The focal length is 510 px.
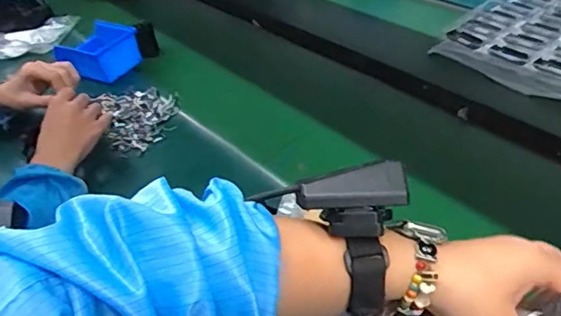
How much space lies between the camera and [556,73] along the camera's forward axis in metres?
0.855

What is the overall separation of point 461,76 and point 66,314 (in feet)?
2.733

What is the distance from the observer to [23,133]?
0.858 m

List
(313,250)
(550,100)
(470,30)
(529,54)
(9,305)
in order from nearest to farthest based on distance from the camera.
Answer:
(9,305) < (313,250) < (550,100) < (529,54) < (470,30)

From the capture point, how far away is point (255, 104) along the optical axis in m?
0.997

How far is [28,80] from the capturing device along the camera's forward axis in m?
0.850

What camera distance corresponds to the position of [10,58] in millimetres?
1143

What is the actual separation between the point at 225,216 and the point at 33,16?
46.25 inches

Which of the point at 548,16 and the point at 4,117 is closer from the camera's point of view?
the point at 4,117

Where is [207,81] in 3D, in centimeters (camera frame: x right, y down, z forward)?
(-14.4, -15.3, 103.7)

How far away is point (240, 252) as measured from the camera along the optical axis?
292 millimetres

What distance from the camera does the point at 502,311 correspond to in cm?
32.3

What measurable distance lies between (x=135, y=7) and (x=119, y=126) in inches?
25.66

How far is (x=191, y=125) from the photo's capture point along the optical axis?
0.863 m

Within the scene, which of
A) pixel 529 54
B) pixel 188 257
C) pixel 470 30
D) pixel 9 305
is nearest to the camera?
pixel 9 305

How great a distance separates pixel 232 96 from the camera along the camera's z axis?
1011mm

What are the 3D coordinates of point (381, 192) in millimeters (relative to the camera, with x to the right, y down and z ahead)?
(64, 22, 321)

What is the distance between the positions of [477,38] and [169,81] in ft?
2.016

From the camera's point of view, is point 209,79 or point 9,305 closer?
point 9,305

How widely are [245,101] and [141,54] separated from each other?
0.244 metres

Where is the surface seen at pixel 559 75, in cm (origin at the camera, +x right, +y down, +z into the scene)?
(48.0, -14.3, 84.9)

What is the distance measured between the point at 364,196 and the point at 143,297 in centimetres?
14.1

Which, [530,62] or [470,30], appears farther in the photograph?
[470,30]
